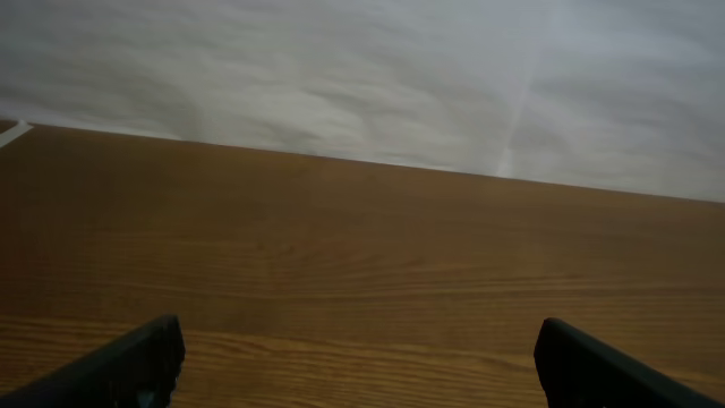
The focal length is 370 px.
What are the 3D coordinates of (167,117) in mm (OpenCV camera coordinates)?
(-319, -149, 622)

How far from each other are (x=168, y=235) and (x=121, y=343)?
370 mm

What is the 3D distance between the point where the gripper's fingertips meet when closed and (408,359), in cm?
23.1

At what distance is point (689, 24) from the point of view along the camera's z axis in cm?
53.7

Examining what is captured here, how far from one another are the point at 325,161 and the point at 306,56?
17.2 cm

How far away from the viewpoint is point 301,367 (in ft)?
0.94

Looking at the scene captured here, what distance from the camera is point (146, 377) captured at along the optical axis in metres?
0.09

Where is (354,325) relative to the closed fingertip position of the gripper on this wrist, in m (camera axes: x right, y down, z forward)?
(-0.001, 0.073, 0.233)

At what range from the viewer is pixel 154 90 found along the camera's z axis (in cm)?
59.9

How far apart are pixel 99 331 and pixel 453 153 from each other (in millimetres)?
554

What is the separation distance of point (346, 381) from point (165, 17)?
0.56m

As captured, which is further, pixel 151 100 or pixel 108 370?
pixel 151 100

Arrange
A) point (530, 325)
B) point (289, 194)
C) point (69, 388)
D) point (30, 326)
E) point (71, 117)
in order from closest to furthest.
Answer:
point (69, 388) < point (30, 326) < point (530, 325) < point (289, 194) < point (71, 117)

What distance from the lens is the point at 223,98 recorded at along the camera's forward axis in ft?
1.99

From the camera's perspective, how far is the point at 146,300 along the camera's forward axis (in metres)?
0.33

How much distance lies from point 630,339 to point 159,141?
71.1 cm

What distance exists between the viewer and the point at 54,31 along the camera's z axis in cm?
55.6

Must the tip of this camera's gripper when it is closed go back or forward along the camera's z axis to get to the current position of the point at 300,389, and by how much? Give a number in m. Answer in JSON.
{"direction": "forward", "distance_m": 0.174}

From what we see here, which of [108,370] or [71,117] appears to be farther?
[71,117]

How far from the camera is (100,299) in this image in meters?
0.32

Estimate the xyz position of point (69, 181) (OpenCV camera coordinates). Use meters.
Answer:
(-0.380, -0.031, 0.486)

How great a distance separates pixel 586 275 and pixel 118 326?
48.9 cm

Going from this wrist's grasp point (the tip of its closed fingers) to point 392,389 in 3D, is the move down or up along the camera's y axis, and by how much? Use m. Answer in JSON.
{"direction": "down", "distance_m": 0.105}

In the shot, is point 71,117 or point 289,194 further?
point 71,117

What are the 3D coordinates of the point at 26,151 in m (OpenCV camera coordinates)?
(-0.492, -0.080, 0.546)

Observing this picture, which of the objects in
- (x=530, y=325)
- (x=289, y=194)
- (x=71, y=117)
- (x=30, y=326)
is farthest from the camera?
(x=71, y=117)

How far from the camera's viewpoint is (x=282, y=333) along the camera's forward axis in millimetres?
314
